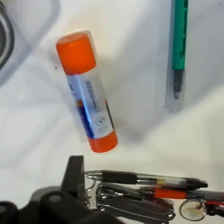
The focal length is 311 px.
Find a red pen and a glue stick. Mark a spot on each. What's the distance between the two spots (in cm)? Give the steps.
Red pen: at (196, 194), depth ≈ 35.7 cm
Glue stick: at (90, 99), depth ≈ 25.5 cm
Gap in the image plane ≈ 15.2 cm
Depth gap = 35.7 - 25.5 = 10.2 cm
Distance = √(gap in the image plane² + depth gap²) = √(15.2² + 10.2²) = 18.3 cm
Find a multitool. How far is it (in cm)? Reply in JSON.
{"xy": [134, 206], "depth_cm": 33.7}
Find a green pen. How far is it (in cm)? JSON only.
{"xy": [180, 28], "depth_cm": 25.6}
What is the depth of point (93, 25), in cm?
25.4
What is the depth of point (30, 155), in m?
0.302
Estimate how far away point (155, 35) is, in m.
0.266
